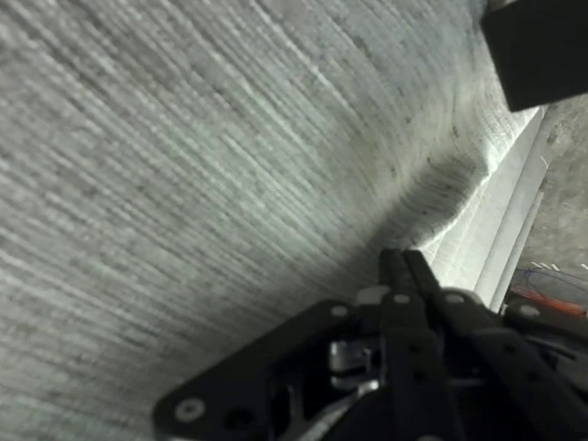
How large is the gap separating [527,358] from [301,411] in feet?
0.179

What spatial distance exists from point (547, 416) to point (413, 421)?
23mm

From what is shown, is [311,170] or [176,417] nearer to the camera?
[176,417]

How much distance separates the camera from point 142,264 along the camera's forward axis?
0.341 ft

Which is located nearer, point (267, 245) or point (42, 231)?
point (42, 231)

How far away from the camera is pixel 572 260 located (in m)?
3.529

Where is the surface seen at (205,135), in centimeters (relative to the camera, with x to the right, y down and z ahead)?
(-2.0, -2.0, 10.4)

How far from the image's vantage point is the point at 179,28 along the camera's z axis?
9.5 cm

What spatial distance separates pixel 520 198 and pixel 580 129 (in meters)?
0.453

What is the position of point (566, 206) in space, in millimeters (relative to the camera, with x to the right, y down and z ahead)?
(1793, -91, 2872)

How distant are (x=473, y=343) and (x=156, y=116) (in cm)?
8.6

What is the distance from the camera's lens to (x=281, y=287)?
0.134 metres

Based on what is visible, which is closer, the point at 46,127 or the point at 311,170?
the point at 46,127

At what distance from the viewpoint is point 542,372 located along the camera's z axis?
0.087m

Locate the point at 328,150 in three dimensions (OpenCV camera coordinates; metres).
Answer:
(0.010, -0.020, 0.127)

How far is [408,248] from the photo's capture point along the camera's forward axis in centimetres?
17.2

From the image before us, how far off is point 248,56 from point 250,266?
5.4 cm

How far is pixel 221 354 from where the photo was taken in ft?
0.413

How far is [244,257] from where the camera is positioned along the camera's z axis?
121mm

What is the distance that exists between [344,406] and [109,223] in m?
0.076

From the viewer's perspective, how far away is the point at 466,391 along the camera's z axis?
92mm
